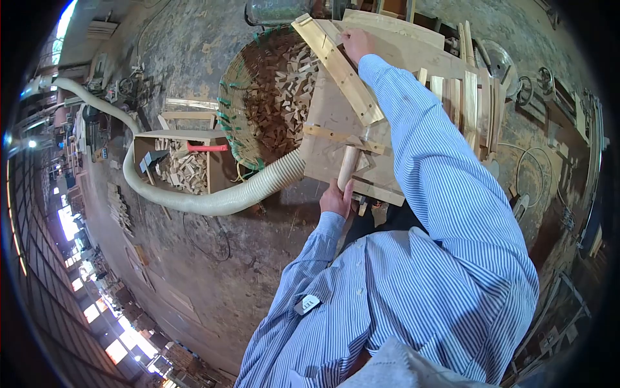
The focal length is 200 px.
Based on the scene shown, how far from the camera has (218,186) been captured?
4.061ft

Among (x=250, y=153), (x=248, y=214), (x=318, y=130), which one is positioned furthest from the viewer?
(x=248, y=214)

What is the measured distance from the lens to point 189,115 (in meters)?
1.664

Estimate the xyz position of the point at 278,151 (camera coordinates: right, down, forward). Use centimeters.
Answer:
(-20.1, -26.7, 118.1)

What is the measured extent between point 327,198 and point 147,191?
1.696 metres

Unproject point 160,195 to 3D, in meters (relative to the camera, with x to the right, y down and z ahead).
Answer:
(-1.183, 0.000, 1.242)

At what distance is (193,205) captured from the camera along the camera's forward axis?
109.4 cm

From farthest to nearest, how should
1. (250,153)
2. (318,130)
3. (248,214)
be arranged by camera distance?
(248,214) → (250,153) → (318,130)

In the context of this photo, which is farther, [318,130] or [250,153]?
[250,153]

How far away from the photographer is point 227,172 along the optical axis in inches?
52.06

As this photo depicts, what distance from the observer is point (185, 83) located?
159.4 centimetres

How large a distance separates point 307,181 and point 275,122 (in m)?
0.557

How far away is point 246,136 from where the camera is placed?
1.092 m

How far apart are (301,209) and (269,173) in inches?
29.80

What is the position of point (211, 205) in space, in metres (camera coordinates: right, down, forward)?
(-0.554, 0.056, 1.011)

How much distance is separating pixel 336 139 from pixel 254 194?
1.576 ft

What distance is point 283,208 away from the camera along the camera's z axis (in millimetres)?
1667

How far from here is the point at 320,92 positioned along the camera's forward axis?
0.532m

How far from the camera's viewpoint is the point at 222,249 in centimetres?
204.9

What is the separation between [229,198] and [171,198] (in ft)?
2.230

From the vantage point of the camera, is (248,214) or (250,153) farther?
(248,214)

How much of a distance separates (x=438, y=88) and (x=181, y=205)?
4.944ft
